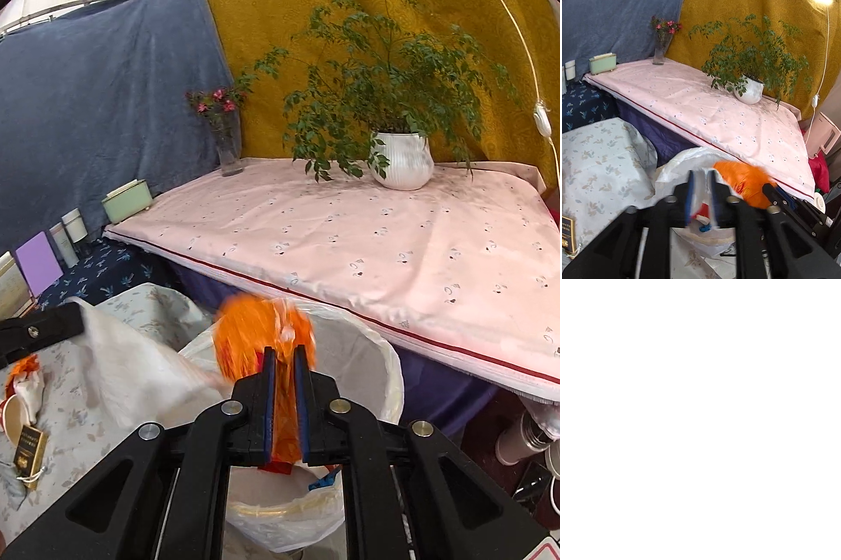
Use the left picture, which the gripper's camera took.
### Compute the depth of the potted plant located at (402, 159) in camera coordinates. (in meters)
0.491m.

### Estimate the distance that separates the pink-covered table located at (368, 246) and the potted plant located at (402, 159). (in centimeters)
27.5cm.

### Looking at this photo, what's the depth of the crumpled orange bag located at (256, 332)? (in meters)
0.142m.

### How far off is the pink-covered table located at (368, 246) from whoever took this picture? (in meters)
0.376m.

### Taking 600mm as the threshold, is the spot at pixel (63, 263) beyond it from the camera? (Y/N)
Y.

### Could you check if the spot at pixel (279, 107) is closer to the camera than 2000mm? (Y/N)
Y.

